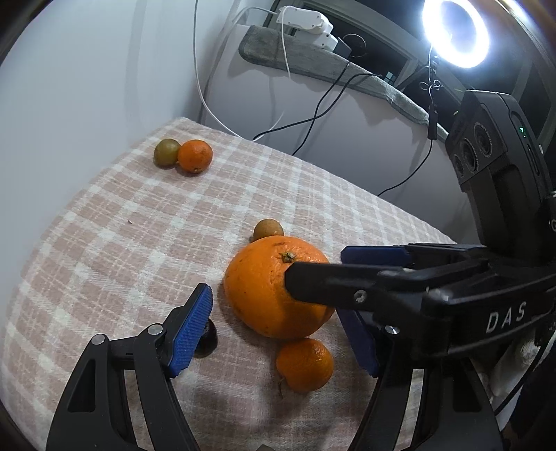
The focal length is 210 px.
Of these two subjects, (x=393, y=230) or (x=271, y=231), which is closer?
(x=271, y=231)

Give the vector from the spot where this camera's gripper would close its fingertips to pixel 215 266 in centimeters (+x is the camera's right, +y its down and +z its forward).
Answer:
(-4.4, -0.8, 2.7)

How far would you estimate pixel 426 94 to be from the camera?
1.092ft

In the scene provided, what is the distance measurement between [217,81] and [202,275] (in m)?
0.413

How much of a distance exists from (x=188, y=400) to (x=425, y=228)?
1.522ft

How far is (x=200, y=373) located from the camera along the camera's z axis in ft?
0.336

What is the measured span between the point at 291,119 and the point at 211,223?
1.117ft

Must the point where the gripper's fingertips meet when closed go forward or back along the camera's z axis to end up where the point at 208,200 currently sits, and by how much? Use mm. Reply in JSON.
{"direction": "forward", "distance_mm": 70}

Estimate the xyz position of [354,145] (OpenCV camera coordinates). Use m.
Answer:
(0.183, -0.195, 0.435)

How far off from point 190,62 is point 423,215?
0.700m

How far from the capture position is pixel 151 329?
72mm

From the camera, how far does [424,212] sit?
1.738 ft

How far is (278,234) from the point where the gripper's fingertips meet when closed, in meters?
0.053

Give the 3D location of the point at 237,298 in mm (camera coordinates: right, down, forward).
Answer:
(-20, 37, 113)

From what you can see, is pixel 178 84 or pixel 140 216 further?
pixel 178 84

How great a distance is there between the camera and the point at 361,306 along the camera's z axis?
67 mm

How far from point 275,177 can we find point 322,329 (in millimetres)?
187

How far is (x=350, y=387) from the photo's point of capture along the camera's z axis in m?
0.123

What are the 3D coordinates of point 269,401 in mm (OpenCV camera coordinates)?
(-3, 108, 103)

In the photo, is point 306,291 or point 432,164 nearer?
point 306,291

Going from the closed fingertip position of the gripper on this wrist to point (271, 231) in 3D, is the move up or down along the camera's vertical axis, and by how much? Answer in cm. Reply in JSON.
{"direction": "up", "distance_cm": 3.5}

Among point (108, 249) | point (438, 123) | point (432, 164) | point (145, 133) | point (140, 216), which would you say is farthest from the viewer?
point (432, 164)

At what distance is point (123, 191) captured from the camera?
16.7 cm

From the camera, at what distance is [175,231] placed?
16.4cm

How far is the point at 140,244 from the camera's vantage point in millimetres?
143

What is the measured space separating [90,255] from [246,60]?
0.419 meters

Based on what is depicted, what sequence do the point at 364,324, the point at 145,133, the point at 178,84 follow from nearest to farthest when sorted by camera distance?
1. the point at 364,324
2. the point at 145,133
3. the point at 178,84
